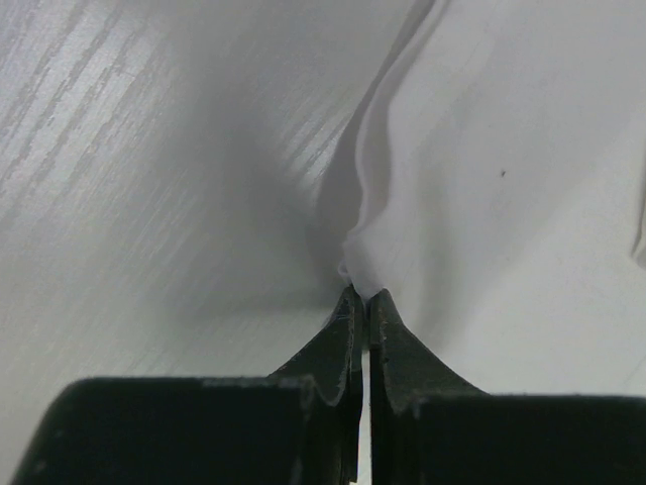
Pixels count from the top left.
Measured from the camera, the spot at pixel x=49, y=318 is 12.7 cm away.
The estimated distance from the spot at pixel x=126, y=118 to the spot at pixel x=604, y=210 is 17.0 cm.
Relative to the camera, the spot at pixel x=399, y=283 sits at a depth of 15.3 cm.
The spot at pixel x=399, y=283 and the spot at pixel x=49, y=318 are 10.5 cm apart.
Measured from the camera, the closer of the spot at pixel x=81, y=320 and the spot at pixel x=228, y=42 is the spot at pixel x=228, y=42.
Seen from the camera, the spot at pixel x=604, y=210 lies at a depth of 16.4 cm.
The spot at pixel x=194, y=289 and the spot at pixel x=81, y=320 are 3.1 cm apart.
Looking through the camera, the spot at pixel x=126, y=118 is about 11.0 cm away.
